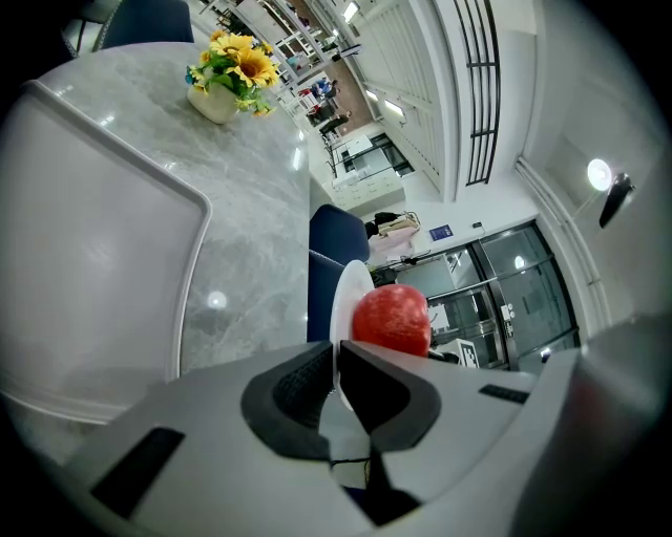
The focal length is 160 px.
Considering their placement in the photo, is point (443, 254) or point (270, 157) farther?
point (443, 254)

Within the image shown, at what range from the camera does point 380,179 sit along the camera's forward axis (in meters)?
3.524

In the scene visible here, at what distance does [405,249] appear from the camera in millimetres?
3007

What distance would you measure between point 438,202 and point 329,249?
11.722 feet

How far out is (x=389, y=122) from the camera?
155.43 inches

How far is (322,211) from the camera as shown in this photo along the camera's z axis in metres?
0.815

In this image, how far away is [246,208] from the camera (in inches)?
10.31

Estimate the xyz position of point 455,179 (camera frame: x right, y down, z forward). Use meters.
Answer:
(2.440, -1.765, 2.534)

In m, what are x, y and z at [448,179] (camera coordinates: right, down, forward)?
(2.292, -1.750, 2.561)

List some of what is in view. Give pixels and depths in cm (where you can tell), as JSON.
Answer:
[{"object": "thin plate", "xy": [347, 299]}, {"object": "apple", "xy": [391, 318], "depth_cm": 11.8}]

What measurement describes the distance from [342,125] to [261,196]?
6371 mm

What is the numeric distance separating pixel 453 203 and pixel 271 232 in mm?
3950

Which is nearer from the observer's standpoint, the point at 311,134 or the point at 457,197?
the point at 457,197

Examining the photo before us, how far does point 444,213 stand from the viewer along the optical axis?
9.523ft

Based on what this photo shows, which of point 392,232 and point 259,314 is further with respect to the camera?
point 392,232

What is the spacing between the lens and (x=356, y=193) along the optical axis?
145.24 inches

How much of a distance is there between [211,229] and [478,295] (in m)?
3.726

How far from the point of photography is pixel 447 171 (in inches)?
94.60
